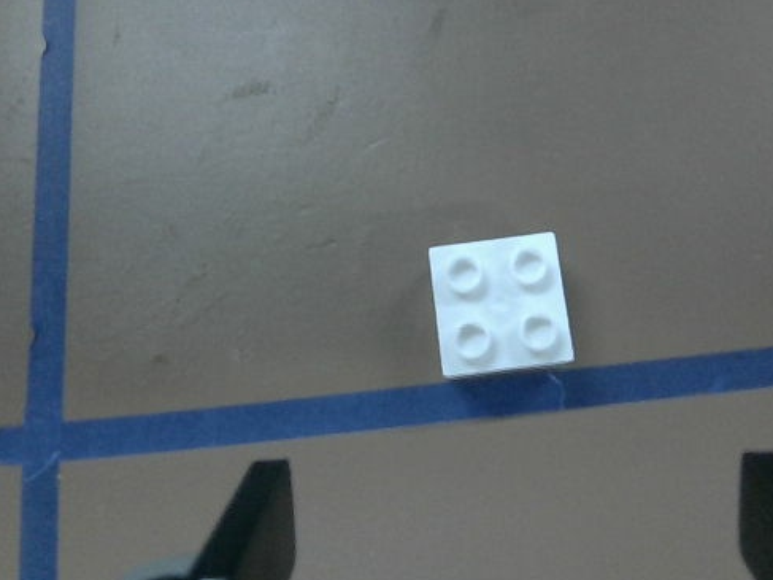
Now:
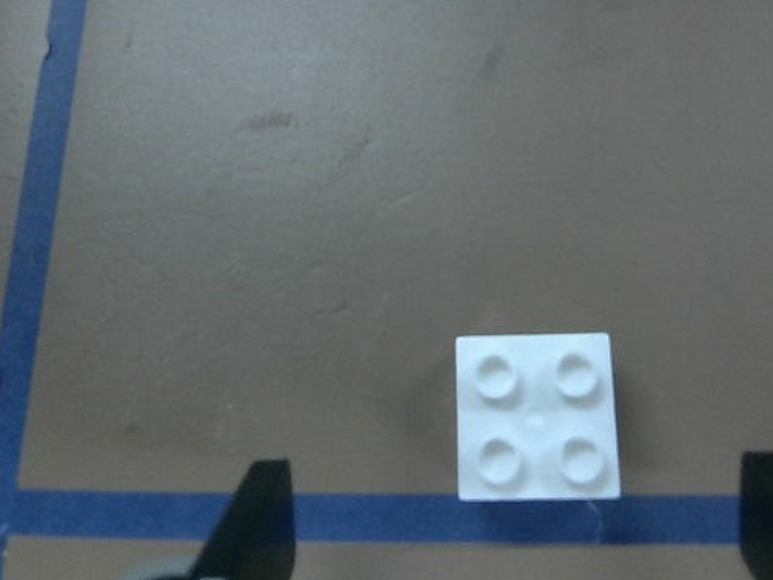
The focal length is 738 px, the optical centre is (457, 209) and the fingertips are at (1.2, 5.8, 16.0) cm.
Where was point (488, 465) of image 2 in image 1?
[464, 345]
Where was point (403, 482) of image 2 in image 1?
[396, 376]
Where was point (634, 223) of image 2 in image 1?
[569, 145]
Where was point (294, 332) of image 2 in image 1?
[291, 265]
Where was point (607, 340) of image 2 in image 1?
[553, 237]
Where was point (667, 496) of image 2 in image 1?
[615, 364]
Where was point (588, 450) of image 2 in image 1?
[544, 325]
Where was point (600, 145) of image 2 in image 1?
[536, 84]
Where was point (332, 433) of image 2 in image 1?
[332, 344]
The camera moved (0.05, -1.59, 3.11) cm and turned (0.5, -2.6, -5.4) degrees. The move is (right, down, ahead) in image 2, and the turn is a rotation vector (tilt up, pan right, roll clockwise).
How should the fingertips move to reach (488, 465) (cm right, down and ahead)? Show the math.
Match in image 1: (464, 345)
Lens distortion: small
Corrected for the turn = (464, 345) rotated by (-0.5, 2.6, 5.4) degrees = (484, 353)
Disparity in y = 353 - 465 = -112 px
Pixels from centre = 353 - 209 = 144 px
Depth = (focal length * move down - pixels from centre * move ahead) / disparity = (738 * (-1.59) - 144 * 3.11) / (-112) = (-1173.42 - 447.84) / (-112) = -1621.26 / (-112) = 14.5 cm
Right of the camera = (x - centre x) * depth / focal length = (488 - 457) * 14.5 / 738 = 0.6 cm
Down from the camera = (y - centre y) * depth / focal length = (465 - 209) * 14.5 / 738 = 5.0 cm
From the fingertips = (right, down, depth) - fingertips = (0.6, 5.0, 14.5) - (1.2, 5.8, 16.0) = (-0.6, -0.8, -1.5) cm
Between the fingers? yes
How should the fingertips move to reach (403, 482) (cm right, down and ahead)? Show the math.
Match in image 1: (396, 376)
Lens distortion: small
Corrected for the turn = (396, 376) rotated by (-0.5, 2.6, 5.4) degrees = (414, 377)
Disparity in y = 377 - 482 = -105 px
Pixels from centre = 377 - 209 = 168 px
Depth = (focal length * move down - pixels from centre * move ahead) / disparity = (738 * (-1.59) - 168 * 3.11) / (-105) = (-1173.42 - 522.48) / (-105) = -1695.9 / (-105) = 16.2 cm
Right of the camera = (x - centre x) * depth / focal length = (403 - 457) * 16.2 / 738 = -1.2 cm
Down from the camera = (y - centre y) * depth / focal length = (482 - 209) * 16.2 / 738 = 6.0 cm
From the fingertips = (right, down, depth) - fingertips = (-1.2, 6.0, 16.2) - (1.2, 5.8, 16.0) = (-2.4, 0.2, 0.2) cm
Between the fingers? maybe
